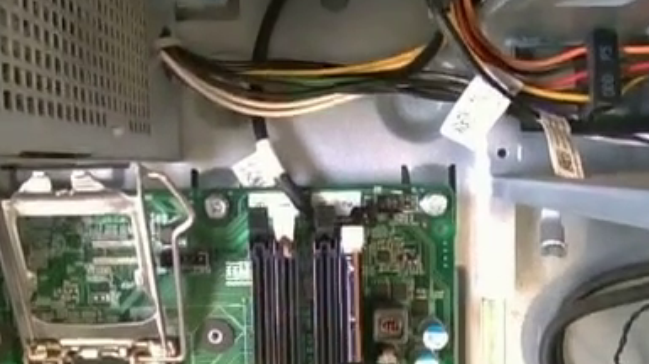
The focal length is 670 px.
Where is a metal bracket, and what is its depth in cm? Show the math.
Position in the image: (53, 342)
Edge pixels: (6, 277), (179, 262)
Size in pixels = sqrt((179 - 6)**2 + (277 - 262)**2) = 174 px
Real size ~ 5.3 cm
Distance = focal length * real size / size in pixels = 670 * 5.3 / 174 = 20.4 cm
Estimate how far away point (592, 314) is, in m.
0.238
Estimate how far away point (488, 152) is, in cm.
22.5
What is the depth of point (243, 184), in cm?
22.8
